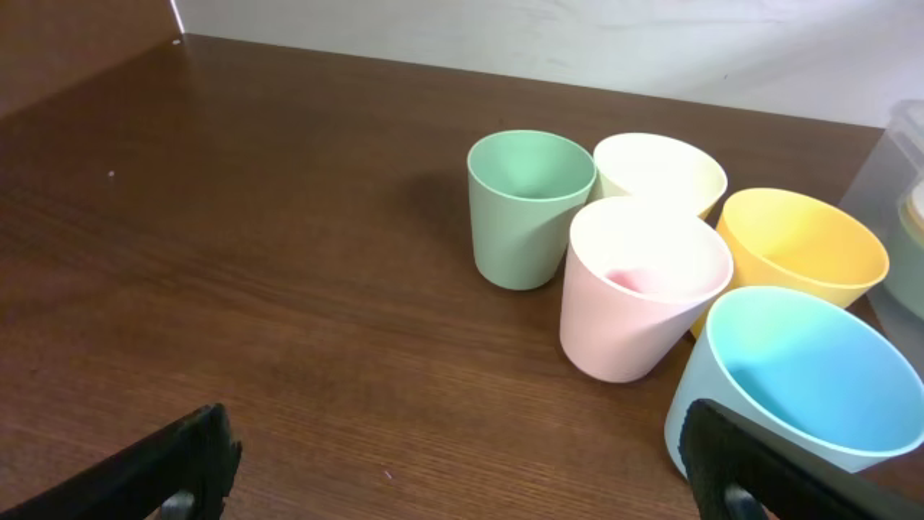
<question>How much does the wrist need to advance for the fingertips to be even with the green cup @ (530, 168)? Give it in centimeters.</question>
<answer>23.7 centimeters</answer>
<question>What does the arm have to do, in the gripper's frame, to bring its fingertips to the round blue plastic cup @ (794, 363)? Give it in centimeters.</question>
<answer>15.7 centimeters right / 6.8 centimeters down / 10.6 centimeters forward</answer>
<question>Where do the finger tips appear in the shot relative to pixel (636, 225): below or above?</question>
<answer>below</answer>
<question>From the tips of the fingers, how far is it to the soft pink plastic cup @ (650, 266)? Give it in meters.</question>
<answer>0.208 meters</answer>
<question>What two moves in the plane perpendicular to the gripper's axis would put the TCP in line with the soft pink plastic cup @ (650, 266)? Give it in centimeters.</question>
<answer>10.8 centimeters right / 4.9 centimeters down</answer>
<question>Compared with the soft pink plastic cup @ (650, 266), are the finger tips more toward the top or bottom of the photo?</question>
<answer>bottom</answer>
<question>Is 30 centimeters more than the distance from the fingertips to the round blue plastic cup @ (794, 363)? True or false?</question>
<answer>true</answer>
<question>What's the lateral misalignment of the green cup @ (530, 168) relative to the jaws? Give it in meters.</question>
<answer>0.044 meters right</answer>
